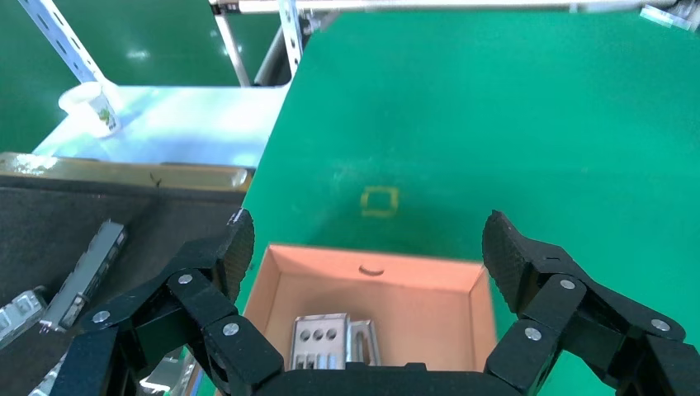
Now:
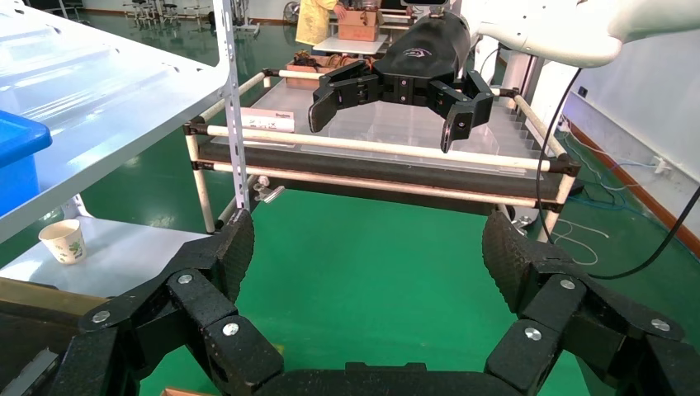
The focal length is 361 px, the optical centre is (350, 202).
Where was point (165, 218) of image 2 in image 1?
hidden
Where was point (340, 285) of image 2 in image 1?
[450, 114]
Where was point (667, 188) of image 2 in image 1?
out of view
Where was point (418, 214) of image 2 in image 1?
[528, 24]
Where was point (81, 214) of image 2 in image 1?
[99, 81]
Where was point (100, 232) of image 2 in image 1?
[127, 100]
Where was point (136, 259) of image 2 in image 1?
[178, 124]
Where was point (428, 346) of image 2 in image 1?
[591, 174]
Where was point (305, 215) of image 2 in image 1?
[377, 39]
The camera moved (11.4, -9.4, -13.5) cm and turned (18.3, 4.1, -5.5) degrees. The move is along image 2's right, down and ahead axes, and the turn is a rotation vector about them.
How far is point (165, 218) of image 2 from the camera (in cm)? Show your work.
Same point in image 1: hidden, so can't triangulate
Depth by eye ≈ 194.7 cm
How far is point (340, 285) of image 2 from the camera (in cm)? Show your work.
Same point in image 1: (450, 114)
Lens distortion: small
Corrected for the turn = (450, 114) rotated by (-18.3, -4.1, 5.5) degrees = (423, 240)
Shift in x = 423 - 340 = 83 px
Pixels from centre = 423 - 350 = 73 px
Depth = (focal length × move right - pixels from centre × move ahead) / shift = (361 × 11.4 - 73 × (-13.5)) / 83 = (4115.4 - (-985.5)) / 83 = 5100.9 / 83 = 61.5 cm
